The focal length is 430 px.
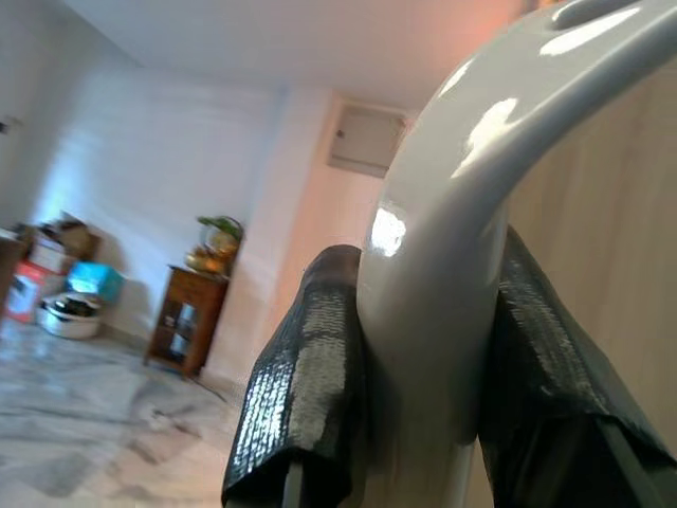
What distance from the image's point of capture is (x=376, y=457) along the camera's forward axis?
7.1cm

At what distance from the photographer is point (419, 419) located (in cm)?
6.7

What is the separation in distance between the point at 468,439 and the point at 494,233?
0.123 feet

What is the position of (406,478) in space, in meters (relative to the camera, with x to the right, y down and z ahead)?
(0.011, 0.040, 0.073)

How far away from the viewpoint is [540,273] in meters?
0.069

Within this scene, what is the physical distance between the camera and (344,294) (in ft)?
0.220

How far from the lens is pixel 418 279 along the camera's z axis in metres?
0.057

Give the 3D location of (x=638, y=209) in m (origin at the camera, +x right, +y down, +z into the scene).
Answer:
(0.537, -0.072, 0.768)

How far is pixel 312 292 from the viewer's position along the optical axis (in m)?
0.068

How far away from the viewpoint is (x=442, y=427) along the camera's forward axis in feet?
0.225

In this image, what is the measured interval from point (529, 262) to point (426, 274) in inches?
0.95

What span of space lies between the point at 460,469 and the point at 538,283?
0.118 feet

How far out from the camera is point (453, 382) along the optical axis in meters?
0.065

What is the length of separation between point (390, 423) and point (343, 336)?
0.063 ft

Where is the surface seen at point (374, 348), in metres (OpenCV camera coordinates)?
(0.005, 0.015, 0.063)

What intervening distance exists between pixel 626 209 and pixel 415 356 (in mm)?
877

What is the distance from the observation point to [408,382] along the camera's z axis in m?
0.064
